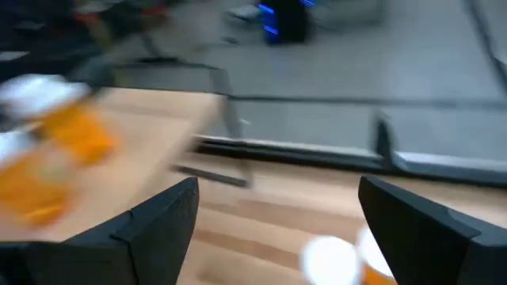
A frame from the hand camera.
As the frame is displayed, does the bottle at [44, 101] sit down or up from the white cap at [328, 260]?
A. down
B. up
B
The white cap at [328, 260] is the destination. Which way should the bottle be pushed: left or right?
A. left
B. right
B
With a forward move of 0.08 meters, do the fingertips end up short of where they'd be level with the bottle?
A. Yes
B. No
A
